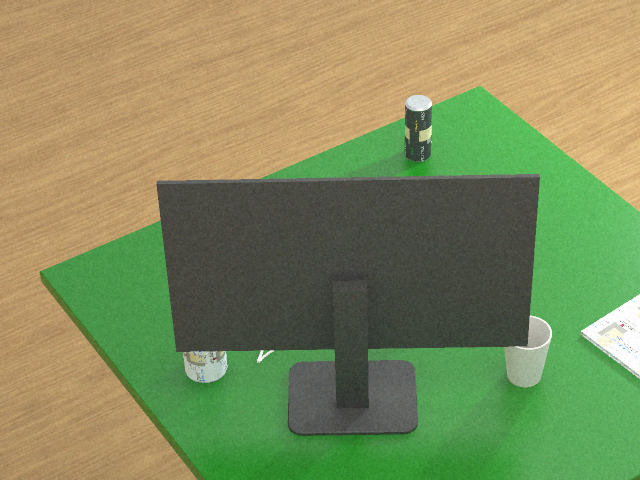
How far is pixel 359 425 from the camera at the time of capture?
9.295 feet

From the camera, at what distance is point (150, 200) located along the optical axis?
449.9 centimetres

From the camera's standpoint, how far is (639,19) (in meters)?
5.082

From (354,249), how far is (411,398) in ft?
1.141

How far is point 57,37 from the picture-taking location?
5097 millimetres

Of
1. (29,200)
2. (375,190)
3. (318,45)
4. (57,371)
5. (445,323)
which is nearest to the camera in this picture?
(375,190)

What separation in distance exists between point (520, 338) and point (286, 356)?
43.5 cm

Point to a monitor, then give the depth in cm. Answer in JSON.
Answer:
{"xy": [350, 280], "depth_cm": 270.7}

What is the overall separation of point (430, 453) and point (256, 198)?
54.1 centimetres

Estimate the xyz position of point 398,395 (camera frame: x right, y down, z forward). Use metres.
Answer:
(0.134, 0.266, 2.883)

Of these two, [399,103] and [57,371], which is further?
[399,103]

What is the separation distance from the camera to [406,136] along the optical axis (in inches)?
131.98

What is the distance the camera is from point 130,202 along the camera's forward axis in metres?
4.495

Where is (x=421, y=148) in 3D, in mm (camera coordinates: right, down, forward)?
(202, -182, 3355)

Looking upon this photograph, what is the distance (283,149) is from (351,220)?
2042 millimetres

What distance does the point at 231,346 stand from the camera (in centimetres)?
280.6

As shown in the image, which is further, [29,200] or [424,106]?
[29,200]

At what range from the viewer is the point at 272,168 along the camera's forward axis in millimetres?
4587

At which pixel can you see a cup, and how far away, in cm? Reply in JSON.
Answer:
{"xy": [529, 356], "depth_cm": 283.9}
